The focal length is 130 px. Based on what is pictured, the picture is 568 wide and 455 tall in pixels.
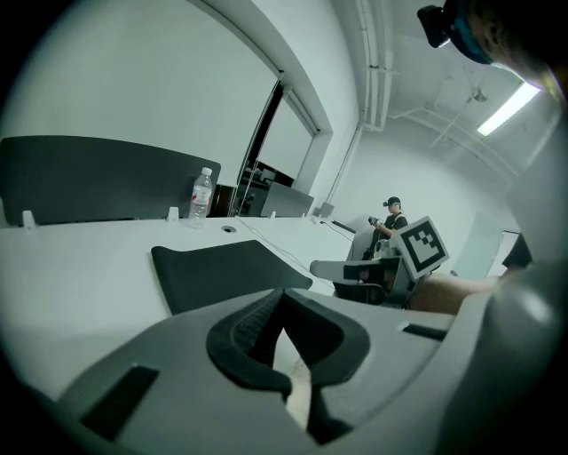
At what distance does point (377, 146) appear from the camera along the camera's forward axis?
2.132 m

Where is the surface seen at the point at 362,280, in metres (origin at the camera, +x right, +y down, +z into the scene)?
(0.107, 0.075, 0.158)

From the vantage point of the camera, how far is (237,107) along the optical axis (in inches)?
22.34

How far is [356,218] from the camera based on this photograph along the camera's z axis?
2474mm

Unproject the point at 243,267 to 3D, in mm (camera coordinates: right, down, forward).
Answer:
(-119, 126, 384)

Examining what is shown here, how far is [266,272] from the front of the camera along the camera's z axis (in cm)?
40.4

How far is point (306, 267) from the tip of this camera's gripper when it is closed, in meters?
0.444

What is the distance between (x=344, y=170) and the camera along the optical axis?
2353mm

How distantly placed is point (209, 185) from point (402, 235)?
530mm

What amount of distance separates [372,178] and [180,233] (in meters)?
2.961

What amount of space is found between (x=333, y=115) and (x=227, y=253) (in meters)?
1.598

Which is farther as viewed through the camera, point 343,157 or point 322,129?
point 343,157

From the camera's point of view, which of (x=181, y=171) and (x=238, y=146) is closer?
(x=181, y=171)

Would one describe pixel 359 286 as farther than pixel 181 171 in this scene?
No

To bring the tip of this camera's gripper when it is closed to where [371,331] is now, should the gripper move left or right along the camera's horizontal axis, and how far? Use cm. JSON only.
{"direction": "right", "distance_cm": 3.3}

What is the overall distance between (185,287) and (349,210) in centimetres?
278.9

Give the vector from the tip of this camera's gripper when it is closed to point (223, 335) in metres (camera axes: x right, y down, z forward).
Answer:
(-0.034, -0.005, -0.064)

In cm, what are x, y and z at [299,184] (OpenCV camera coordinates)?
(19.4, -48.4, 154.9)

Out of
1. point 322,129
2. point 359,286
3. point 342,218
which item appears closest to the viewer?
point 359,286

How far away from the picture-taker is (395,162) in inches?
79.57

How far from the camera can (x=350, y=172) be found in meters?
2.445

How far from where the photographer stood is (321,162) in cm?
140.9

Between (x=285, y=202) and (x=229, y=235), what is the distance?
599mm

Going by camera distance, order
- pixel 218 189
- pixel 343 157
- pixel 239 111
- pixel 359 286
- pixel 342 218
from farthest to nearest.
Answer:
pixel 342 218 → pixel 343 157 → pixel 218 189 → pixel 239 111 → pixel 359 286

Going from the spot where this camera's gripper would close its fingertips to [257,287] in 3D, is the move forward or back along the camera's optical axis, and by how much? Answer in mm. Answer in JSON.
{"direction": "forward", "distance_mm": 222}

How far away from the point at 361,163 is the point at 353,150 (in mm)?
295

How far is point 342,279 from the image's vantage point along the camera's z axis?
0.171 meters
